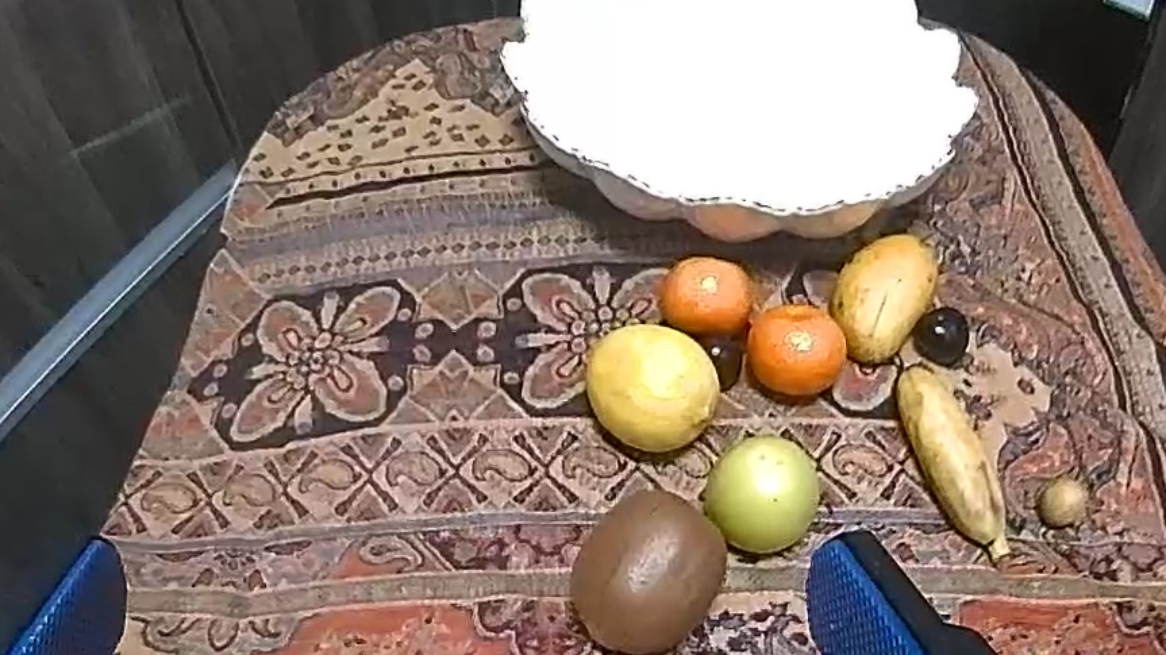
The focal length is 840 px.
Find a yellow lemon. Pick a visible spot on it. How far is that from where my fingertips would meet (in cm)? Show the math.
Where the fingertips would meet: at (464, 518), depth ~ 13.1 cm
Yellow lemon: at (651, 380), depth ~ 34.4 cm
Forward = object depth - fingertip depth = 34.4 - 13.1 = 21.3 cm
Right of the fingertips ~ 7.9 cm
Down from the fingertips ~ -0.2 cm
Straight-line distance = sqrt(forward**2 + right**2 + down**2) = sqrt(21.3**2 + 7.9**2 + (-0.2)**2) = 22.7 cm
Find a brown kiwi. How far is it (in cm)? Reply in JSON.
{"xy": [651, 567], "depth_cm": 29.0}
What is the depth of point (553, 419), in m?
0.391
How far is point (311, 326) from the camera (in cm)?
45.0
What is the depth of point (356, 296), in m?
0.461
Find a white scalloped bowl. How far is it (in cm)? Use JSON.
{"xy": [628, 68], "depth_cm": 53.8}
